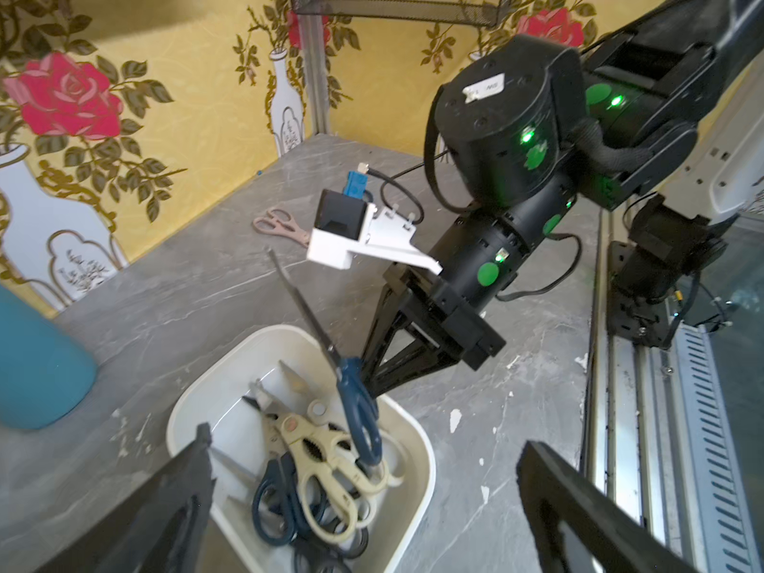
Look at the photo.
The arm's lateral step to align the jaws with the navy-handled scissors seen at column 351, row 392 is 0.7 centimetres left.
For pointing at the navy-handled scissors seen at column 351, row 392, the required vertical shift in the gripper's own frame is down.
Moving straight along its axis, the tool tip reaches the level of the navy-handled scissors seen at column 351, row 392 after 9.1 centimetres.
